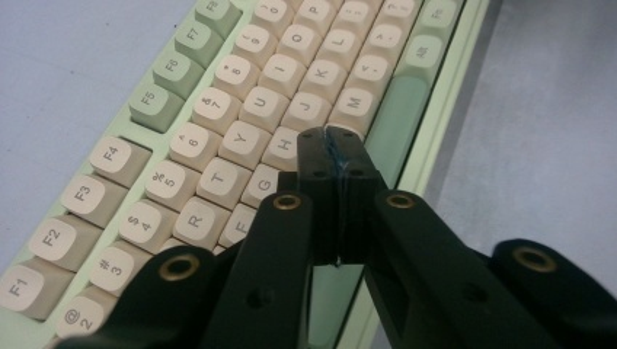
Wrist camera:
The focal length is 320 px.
| the cream key span across | 0.016 m |
| distance the cream key at (240, 137) to the long green space bar at (396, 115) | 0.065 m |
